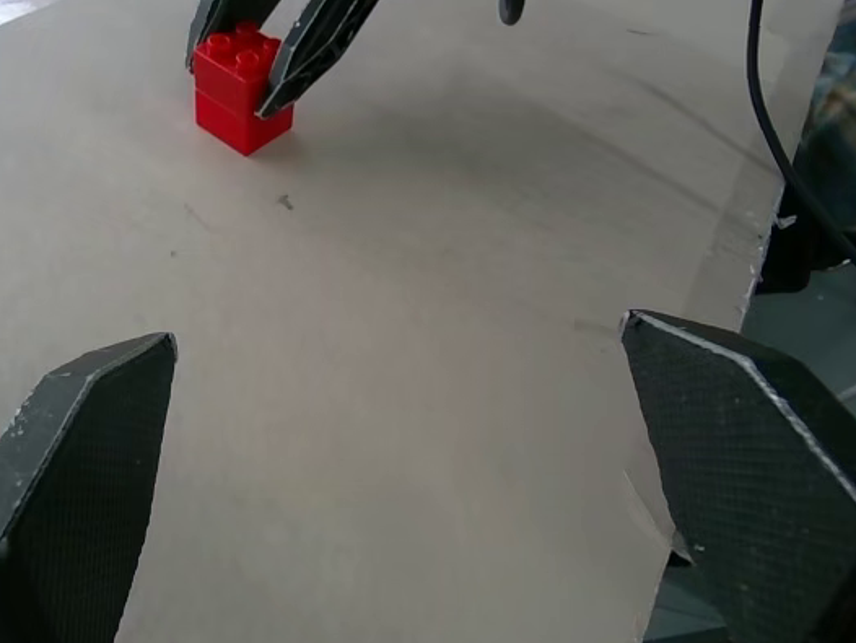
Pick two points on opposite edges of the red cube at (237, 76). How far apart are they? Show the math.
Actual size ≈ 5.1 cm
Edges: (229, 32), (251, 153)
Size in the image = sqrt((251 - 229)^2 + (153 - 32)^2) = 123 px
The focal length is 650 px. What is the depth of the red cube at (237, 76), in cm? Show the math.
Depth = focal length * actual size / size in the image = 650 * 5.1 / 123 = 27.0 cm
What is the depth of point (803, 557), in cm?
6.3
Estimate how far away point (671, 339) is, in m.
0.088
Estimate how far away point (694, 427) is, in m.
0.082
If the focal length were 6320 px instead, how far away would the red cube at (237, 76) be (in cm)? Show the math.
Depth = focal length * actual size / size in the image = 6320 * 5.1 / 123 = 262.0 cm
